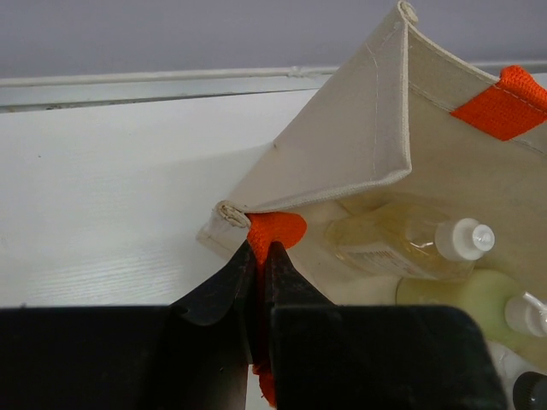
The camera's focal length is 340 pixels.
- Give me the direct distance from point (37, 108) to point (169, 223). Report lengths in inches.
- roughly 7.1 inches
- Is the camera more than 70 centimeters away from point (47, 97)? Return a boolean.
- false
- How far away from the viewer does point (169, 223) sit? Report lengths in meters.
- roughly 0.348 meters
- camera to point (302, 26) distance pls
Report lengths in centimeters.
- roughly 35.7 centimeters
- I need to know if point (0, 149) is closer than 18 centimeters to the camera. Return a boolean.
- false
